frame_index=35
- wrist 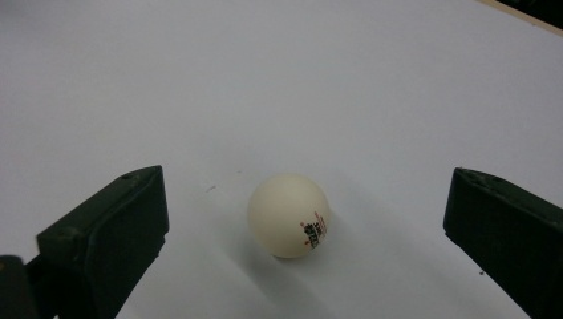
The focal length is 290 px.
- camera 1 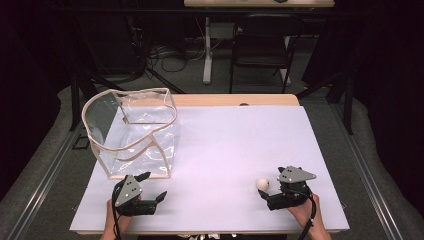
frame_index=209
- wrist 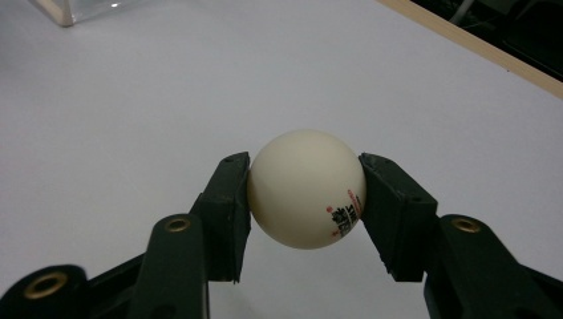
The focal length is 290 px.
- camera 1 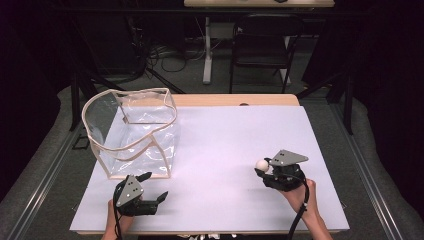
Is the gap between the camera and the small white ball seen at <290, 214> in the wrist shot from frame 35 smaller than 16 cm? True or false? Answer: true
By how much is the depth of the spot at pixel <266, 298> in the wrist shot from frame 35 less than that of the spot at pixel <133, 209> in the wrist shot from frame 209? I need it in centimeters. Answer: 5.1 cm
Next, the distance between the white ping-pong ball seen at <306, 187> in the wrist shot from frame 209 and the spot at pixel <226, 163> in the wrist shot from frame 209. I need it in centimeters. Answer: 2.9 cm
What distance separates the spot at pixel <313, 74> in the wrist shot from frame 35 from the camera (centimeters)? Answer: 23.0 cm
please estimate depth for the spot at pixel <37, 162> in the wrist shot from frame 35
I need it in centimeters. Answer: 16.1 cm
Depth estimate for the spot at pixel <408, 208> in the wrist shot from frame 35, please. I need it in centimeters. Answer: 17.0 cm
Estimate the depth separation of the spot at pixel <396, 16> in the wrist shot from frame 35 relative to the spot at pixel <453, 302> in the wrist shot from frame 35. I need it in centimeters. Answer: 15.4 cm
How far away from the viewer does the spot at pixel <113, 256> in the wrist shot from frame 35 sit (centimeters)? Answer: 6.3 cm
